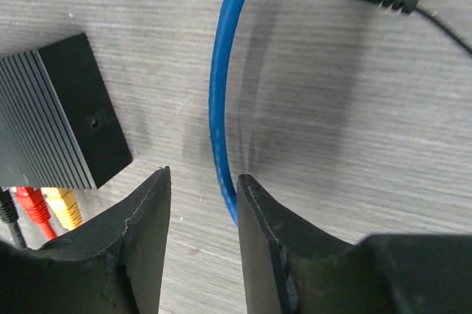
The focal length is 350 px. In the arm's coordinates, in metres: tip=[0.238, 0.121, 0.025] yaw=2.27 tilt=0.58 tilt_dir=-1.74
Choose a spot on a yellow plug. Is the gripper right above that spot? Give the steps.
Yellow plug: at (62, 201)
Going straight down, the gripper lands at: (212, 164)
Offset right in the picture ≈ -0.081 m
Offset up in the picture ≈ -0.035 m
Picture right, in the arm's axes = (cos(yaw), sin(yaw)) = (cos(2.27), sin(2.27)) = (-0.644, 0.765)
Picture up, in the arm's axes = (-sin(yaw), cos(yaw)) = (-0.765, -0.644)
Move = offset right × picture right + offset up × picture up = -0.081 × (-0.644, 0.765) + (-0.035) × (-0.765, -0.644) = (0.079, -0.039) m
New position = tip + move = (0.238, 0.121) + (0.079, -0.039) = (0.317, 0.082) m
Distance to move = √(0.079² + (-0.039)²) = 0.088 m
Lined up (within 0.02 m)? 0.088 ≥ 0.02, so no
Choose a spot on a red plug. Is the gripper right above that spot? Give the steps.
Red plug: at (28, 195)
Going straight down, the gripper lands at: (212, 164)
Offset right in the picture ≈ -0.109 m
Offset up in the picture ≈ -0.040 m
Picture right, in the arm's axes = (cos(yaw), sin(yaw)) = (cos(2.27), sin(2.27)) = (-0.644, 0.765)
Picture up, in the arm's axes = (-sin(yaw), cos(yaw)) = (-0.765, -0.644)
Move = offset right × picture right + offset up × picture up = -0.109 × (-0.644, 0.765) + (-0.040) × (-0.765, -0.644) = (0.101, -0.058) m
New position = tip + move = (0.238, 0.121) + (0.101, -0.058) = (0.339, 0.063) m
Distance to move = √(0.101² + (-0.058)²) = 0.116 m
Lined up (within 0.02 m)? 0.116 ≥ 0.02, so no
